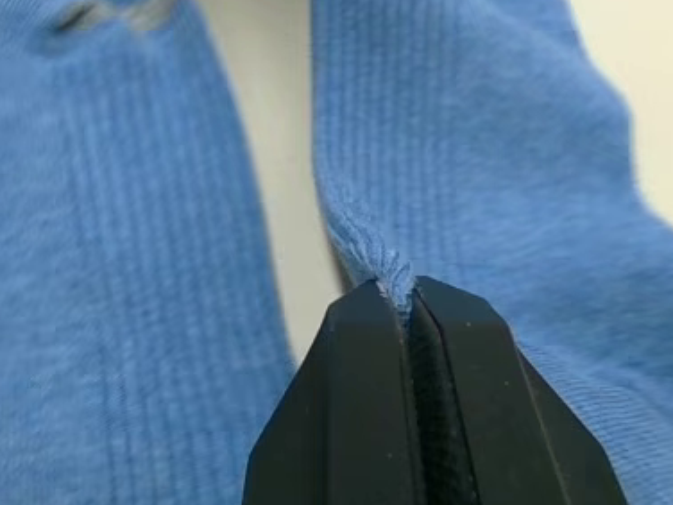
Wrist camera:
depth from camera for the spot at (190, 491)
approx. 10.9 cm
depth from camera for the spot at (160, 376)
approx. 11.8 cm
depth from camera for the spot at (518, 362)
approx. 7.2 cm
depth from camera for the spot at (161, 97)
approx. 14.8 cm
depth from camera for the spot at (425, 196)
approx. 14.2 cm
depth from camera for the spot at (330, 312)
approx. 8.3 cm
